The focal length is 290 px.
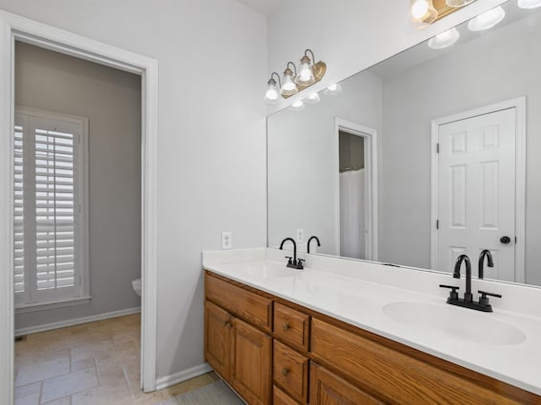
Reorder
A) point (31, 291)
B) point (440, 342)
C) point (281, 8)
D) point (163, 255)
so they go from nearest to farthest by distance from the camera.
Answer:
point (440, 342), point (163, 255), point (281, 8), point (31, 291)

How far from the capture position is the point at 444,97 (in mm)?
1369

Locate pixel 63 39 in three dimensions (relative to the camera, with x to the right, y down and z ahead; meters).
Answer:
(-1.16, -0.91, 1.66)

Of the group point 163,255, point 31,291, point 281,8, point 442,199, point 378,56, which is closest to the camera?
point 442,199

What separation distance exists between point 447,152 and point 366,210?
543 millimetres

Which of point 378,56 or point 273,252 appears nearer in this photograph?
point 378,56

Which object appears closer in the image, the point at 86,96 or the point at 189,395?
the point at 189,395

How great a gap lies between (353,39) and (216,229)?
1556mm

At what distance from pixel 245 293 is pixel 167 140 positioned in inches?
45.2

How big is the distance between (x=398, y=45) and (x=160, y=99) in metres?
1.49

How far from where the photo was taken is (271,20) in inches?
95.8

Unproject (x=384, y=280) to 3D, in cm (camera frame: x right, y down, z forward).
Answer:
(61, 42, 154)

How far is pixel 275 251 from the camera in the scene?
91.3 inches

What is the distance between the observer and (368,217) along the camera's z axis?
1729 millimetres

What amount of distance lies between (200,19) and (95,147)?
187cm

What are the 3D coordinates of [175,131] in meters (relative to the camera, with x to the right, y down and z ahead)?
(-0.65, -0.49, 2.03)

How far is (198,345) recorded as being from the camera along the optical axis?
2.11 m

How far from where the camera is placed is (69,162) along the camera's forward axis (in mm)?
3012

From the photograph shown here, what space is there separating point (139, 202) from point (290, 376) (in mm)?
2806

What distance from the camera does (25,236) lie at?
2.79 metres

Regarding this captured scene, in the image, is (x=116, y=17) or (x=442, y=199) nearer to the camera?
(x=442, y=199)

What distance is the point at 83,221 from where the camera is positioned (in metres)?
3.07

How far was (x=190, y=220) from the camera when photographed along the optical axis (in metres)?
2.08
